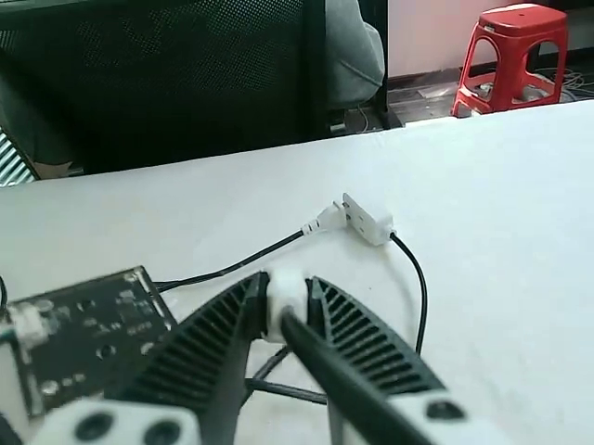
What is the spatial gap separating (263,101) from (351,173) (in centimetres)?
28.8

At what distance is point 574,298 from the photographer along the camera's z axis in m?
0.28

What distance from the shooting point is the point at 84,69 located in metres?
0.57

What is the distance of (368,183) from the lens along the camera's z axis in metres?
0.41

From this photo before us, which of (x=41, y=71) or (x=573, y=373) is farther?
(x=41, y=71)

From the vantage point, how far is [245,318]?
4.38 inches

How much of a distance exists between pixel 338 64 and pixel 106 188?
0.38m

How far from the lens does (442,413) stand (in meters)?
0.07

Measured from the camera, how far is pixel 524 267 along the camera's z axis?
306mm

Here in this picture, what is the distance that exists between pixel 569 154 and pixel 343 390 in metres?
0.42

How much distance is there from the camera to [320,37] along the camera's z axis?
0.60 meters

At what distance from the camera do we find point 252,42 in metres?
0.58

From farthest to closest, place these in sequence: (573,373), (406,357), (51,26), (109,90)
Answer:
1. (109,90)
2. (51,26)
3. (573,373)
4. (406,357)

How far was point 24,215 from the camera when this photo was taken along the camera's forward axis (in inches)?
17.64

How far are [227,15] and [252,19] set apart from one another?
33 millimetres

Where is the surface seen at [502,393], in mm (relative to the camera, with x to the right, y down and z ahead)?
(111, 97, 238)

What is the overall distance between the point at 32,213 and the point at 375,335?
46.9 centimetres

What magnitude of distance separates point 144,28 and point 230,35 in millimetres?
108

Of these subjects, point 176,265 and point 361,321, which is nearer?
point 361,321

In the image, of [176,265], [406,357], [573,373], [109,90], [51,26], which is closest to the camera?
[406,357]

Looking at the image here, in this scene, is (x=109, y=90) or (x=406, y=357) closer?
(x=406, y=357)

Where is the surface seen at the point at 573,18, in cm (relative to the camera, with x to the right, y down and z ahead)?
(115.0, -88.5, 179.8)

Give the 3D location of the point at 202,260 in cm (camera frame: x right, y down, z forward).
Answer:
(-8.8, 3.2, 35.5)
